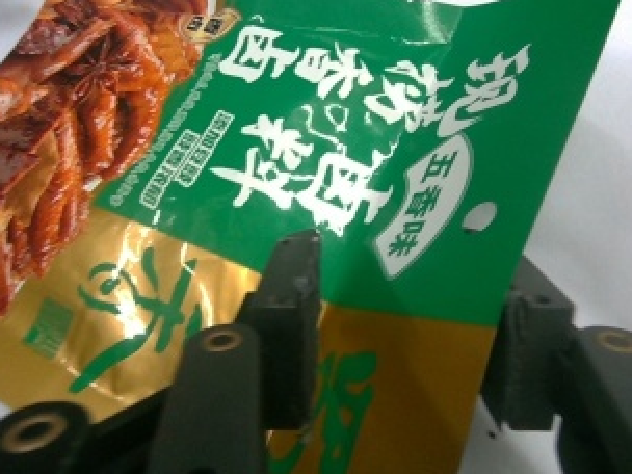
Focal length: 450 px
Depth ordering question: the pouch @ (x=327, y=179) in front of the point at (x=312, y=262) relative to the camera? (yes/no) no
Depth ordering question: the point at (x=531, y=375) in front of the point at (x=404, y=125) relative to the camera? (yes/no) yes
Depth ordering question: the point at (x=250, y=38) in front of the point at (x=497, y=82) relative to the camera? (yes/no) no
Distance of the point at (x=514, y=456) from the lens? Give it in millimetres. No need to be exact. 101
How much distance separates the camera from the point at (x=366, y=435)? Give it in millimetres. No need to be exact. 97
